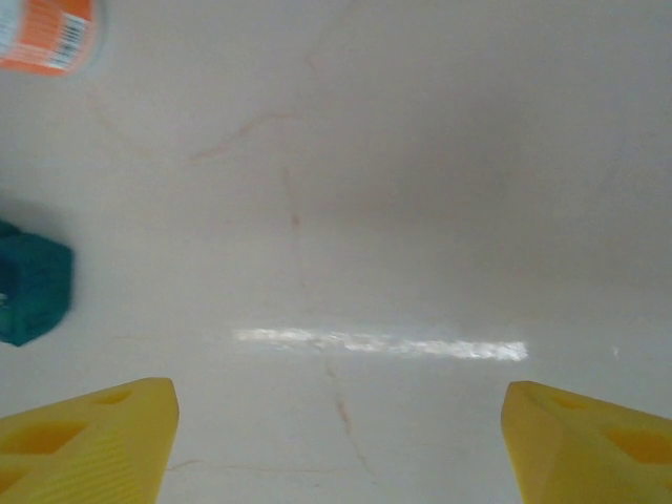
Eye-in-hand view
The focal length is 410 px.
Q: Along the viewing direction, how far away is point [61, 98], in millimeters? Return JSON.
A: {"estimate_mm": 153}
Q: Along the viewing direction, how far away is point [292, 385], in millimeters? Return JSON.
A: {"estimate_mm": 156}
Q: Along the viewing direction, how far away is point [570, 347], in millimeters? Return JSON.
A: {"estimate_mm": 124}
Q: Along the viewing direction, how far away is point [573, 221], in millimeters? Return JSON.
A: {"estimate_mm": 115}
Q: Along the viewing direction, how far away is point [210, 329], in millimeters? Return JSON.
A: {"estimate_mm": 160}
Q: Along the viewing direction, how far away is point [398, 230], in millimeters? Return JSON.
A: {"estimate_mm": 130}
